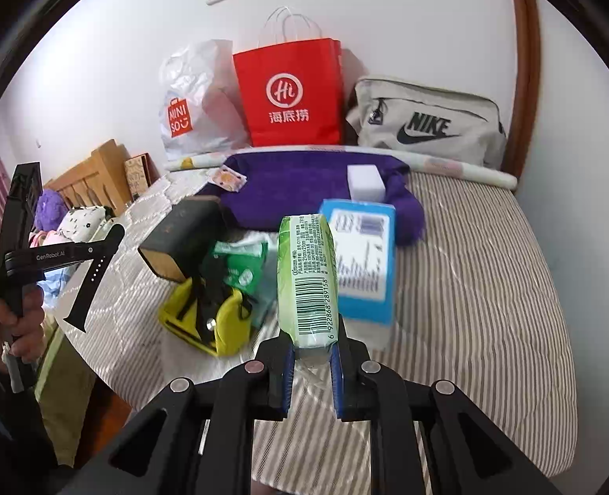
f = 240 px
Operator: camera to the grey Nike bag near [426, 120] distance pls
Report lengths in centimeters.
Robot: 39.8 cm
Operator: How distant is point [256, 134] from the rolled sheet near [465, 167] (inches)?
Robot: 19.5 in
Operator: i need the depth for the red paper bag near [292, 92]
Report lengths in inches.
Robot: 18.2 in
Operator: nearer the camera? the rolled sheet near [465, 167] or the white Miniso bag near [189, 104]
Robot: the rolled sheet
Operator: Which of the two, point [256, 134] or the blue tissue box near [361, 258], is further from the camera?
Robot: point [256, 134]
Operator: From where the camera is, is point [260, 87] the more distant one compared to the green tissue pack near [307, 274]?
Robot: yes
